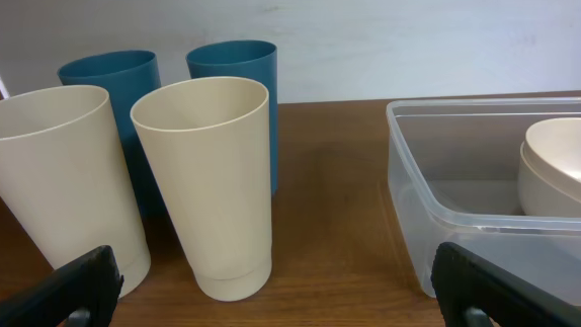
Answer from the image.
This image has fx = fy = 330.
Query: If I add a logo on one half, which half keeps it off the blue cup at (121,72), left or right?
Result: Right.
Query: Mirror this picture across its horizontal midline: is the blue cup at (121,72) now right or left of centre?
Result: Left.
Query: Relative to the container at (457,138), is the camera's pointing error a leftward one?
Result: Yes.
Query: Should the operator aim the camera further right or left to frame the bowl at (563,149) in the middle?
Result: Right.
